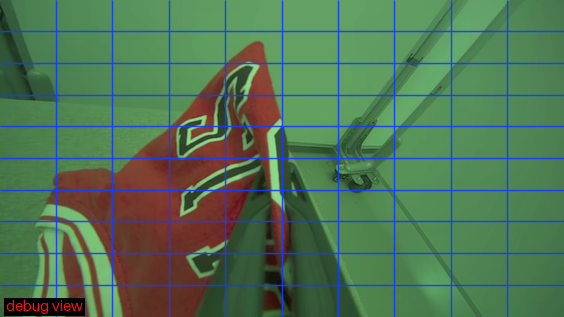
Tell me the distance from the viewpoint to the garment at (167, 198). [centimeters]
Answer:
12.6 cm
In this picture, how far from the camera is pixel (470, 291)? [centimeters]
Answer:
57.6 cm
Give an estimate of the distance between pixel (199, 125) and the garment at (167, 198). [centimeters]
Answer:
4.7 cm
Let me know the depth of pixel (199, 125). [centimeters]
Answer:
12.5 cm
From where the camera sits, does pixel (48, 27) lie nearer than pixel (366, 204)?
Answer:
yes
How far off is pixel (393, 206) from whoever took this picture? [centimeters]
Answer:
78.7 cm
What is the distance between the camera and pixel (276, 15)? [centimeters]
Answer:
49.7 cm
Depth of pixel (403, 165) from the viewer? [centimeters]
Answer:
74.0 cm
